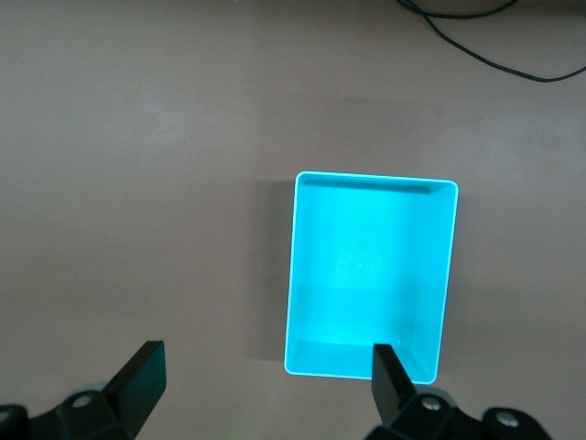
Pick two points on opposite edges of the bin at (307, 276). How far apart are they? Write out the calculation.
Actual size ≈ 26.1 cm
Edges: (290, 273), (448, 283)
Size in pixels = √((448 − 290)² + (283 − 273)²) = 158 px
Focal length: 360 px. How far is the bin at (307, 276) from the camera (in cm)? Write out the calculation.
Distance from the camera = focal length × actual size / size in pixels = 360 × 26.1 / 158 = 59.5 cm
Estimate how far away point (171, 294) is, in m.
0.654
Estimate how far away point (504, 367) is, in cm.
64.4
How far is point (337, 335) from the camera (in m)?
0.651
